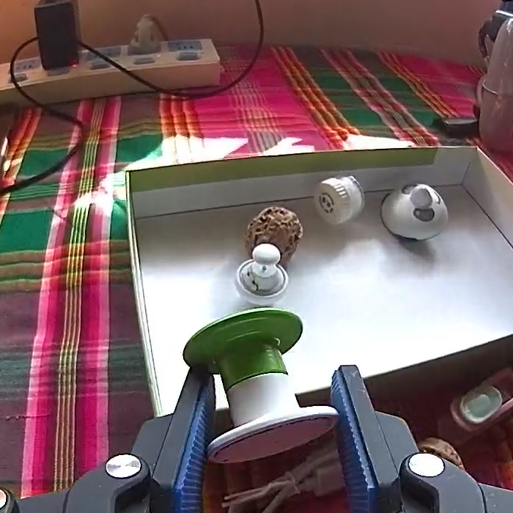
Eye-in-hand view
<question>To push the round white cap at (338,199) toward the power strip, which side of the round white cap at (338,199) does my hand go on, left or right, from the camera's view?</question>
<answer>right</answer>
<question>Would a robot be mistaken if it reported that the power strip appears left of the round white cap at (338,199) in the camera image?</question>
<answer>no</answer>
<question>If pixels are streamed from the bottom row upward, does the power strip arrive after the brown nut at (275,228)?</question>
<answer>yes</answer>
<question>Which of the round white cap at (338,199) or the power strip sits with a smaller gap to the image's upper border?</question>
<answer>the power strip</answer>
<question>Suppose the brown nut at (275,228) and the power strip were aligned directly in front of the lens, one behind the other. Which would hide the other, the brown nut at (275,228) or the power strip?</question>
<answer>the brown nut</answer>
